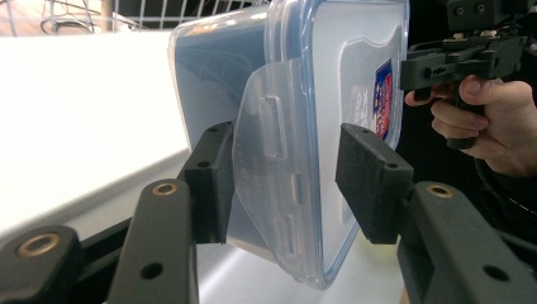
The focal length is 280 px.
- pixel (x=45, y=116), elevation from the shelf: 0.00 meters.
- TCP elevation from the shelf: 0.24 meters.
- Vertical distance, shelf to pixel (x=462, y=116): 0.24 meters.
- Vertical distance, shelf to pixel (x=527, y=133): 0.25 meters.
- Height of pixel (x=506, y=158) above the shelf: 0.22 meters.
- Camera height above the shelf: 0.30 meters.
